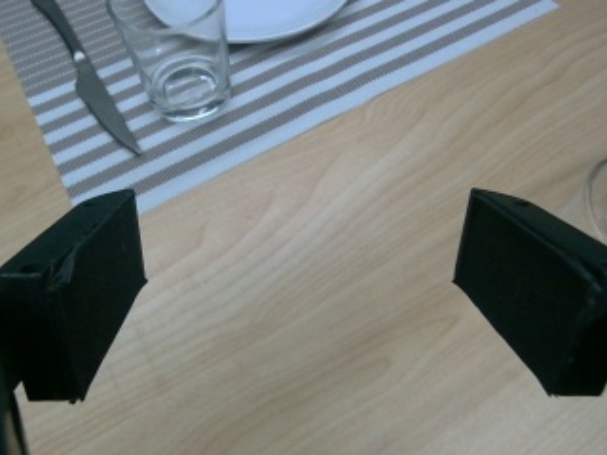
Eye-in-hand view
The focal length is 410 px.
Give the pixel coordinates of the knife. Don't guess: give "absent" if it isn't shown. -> 90,86
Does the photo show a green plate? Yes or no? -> no
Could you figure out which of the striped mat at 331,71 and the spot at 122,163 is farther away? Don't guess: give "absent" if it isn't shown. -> the striped mat at 331,71
